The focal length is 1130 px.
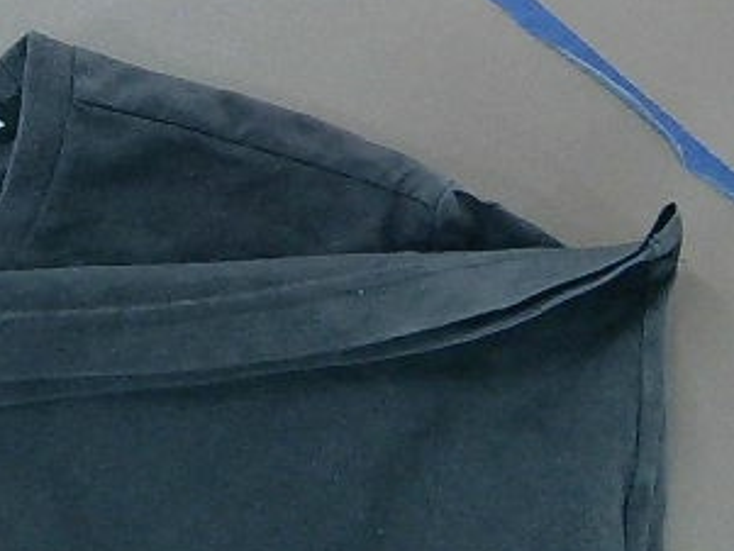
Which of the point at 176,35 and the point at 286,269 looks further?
the point at 176,35

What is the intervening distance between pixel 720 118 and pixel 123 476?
218mm

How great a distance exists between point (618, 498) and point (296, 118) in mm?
152

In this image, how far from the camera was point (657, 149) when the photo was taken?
356 millimetres

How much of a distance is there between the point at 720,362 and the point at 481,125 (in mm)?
102

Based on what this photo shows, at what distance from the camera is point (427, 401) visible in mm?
352

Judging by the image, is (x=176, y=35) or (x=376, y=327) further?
(x=176, y=35)

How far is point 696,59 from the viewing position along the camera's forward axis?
35.7 cm

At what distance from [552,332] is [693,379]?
45mm

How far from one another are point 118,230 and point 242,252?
0.135ft

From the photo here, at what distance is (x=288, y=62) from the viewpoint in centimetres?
36.7

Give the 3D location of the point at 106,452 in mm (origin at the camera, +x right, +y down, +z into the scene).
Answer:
(-82, 55, 357)

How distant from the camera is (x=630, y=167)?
35.7 centimetres

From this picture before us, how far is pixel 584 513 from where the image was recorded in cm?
34.7

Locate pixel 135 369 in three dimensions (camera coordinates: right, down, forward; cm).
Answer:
(-7.2, 2.9, 35.3)

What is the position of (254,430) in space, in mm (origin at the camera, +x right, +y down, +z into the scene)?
(-35, 48, 353)

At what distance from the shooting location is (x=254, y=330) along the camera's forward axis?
1.139ft

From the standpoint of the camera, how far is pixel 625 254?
1.121 feet

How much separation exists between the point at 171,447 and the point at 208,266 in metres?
0.057

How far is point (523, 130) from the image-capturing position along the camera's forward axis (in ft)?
1.180
